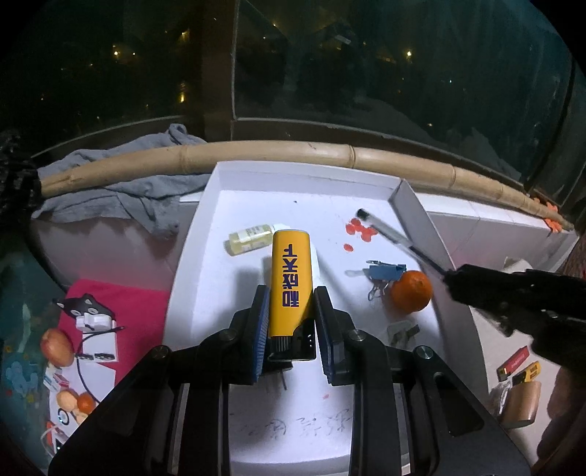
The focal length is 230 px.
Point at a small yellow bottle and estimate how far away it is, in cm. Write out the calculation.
Position in the image: (249, 238)
Endpoints: (253, 226), (259, 248)
Span in pixels = sqrt((259 - 253)**2 + (248 - 226)**2) = 23 px
Real span ~ 2.2 cm
Depth = focal length * real span / span in pixels = 230 * 2.2 / 23 = 22.0 cm
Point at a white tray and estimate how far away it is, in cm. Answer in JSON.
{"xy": [256, 183], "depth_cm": 27.6}
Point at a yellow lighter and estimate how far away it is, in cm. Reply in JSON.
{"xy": [291, 282], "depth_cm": 11.9}
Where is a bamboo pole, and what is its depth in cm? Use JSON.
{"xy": [256, 153], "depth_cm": 25.9}
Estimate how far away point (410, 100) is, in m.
0.282
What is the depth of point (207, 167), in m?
0.258
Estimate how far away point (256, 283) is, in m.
0.201
